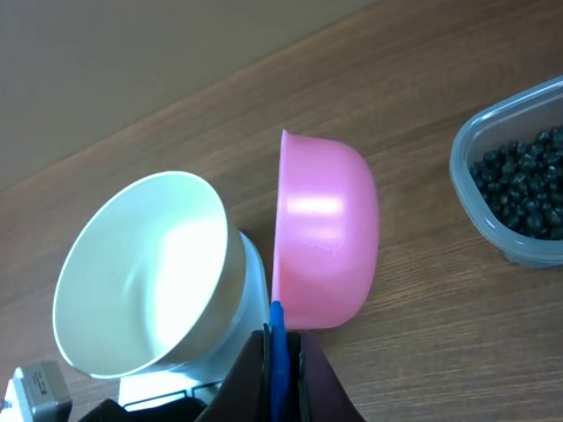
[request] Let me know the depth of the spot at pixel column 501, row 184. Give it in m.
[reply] 0.255 m
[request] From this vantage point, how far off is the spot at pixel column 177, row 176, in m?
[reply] 0.323 m
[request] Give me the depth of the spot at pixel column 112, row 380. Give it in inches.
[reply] 14.8 in
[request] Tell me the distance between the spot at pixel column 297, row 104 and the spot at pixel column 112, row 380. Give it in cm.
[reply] 35.9 cm
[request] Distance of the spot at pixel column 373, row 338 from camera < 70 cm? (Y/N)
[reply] Y
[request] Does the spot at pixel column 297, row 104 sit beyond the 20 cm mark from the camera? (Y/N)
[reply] Y
